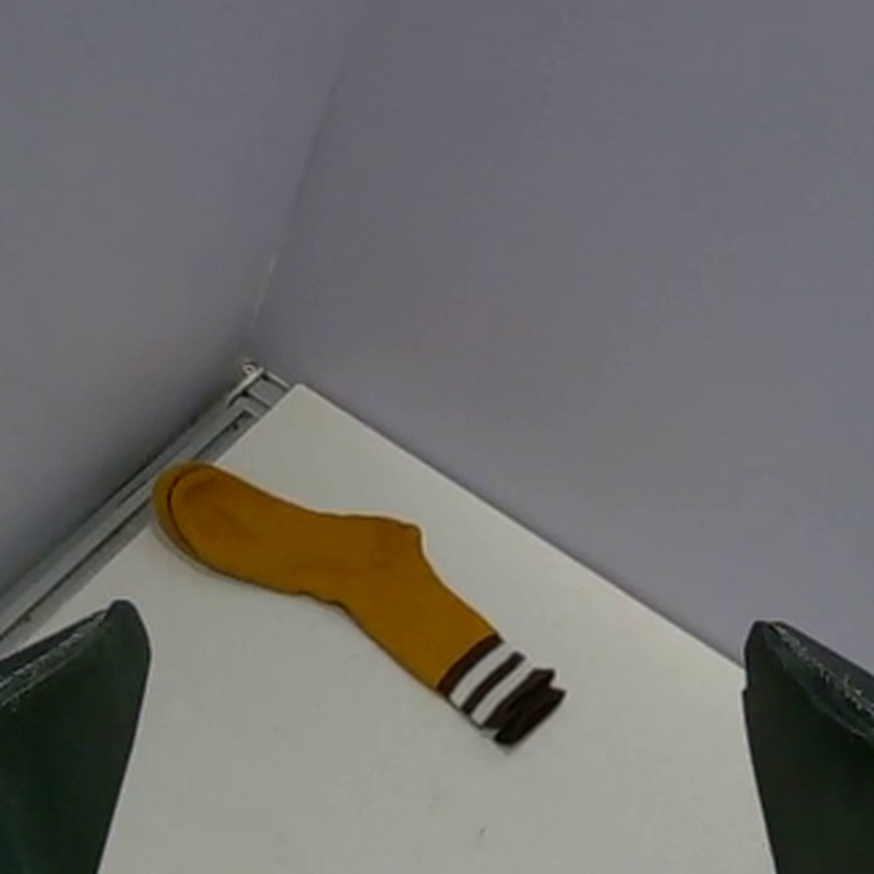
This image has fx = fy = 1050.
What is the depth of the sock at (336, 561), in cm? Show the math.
Physical size ≈ 31.4 cm
Edge pixels: (179, 466), (561, 698)
Size in pixels = √((561 − 179)² + (698 − 466)²) = 447 px
Depth = focal length × physical size / size in pixels = 1050 × 31.4 / 447 = 73.8 cm
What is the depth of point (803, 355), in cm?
68.4
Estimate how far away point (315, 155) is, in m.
0.739
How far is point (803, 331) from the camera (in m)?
0.674
